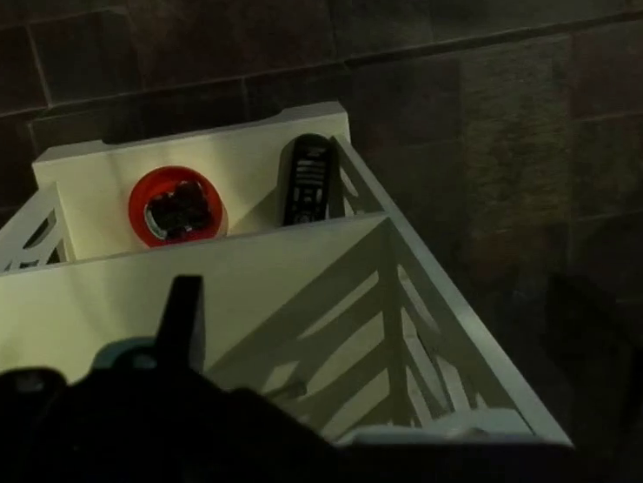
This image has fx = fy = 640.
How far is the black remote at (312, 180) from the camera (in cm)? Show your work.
Actual span: about 5.6 cm
Edges: (287, 178), (330, 183)
Apparent span = sqrt((330 - 287)^2 + (183 - 178)^2) = 43 px
Distance = focal length * actual span / apparent span = 640 * 5.6 / 43 = 83.3 cm
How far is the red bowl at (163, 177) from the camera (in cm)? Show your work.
Actual span: about 11.7 cm
Edges: (128, 211), (219, 197)
Apparent span = sqrt((219 - 128)^2 + (211 - 197)^2) = 92 px
Distance = focal length * actual span / apparent span = 640 * 11.7 / 92 = 81.4 cm
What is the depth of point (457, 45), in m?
0.921
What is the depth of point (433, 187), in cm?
96.0
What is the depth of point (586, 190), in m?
0.971
